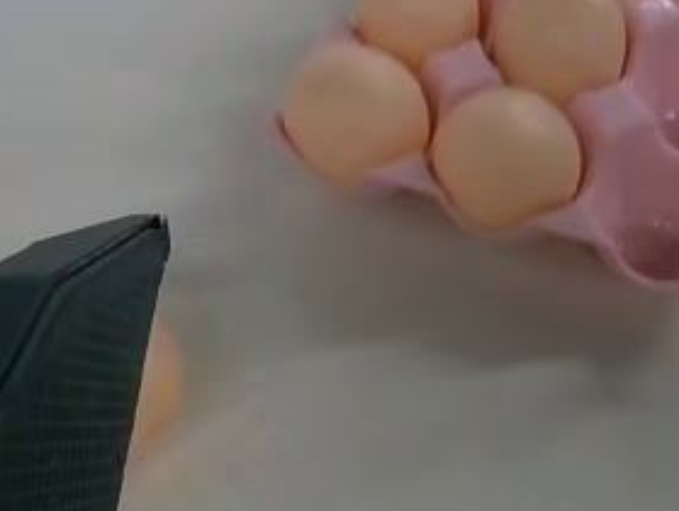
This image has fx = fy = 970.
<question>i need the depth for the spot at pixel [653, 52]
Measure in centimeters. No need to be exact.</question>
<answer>26 cm</answer>
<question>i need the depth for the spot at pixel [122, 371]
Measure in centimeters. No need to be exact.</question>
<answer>9 cm</answer>
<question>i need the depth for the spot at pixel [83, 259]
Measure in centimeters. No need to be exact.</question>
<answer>8 cm</answer>
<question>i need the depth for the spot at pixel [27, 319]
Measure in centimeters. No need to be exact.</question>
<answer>7 cm</answer>
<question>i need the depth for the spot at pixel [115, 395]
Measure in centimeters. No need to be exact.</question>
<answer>9 cm</answer>
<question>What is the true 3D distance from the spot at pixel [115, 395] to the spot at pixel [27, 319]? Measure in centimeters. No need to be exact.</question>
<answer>2 cm</answer>
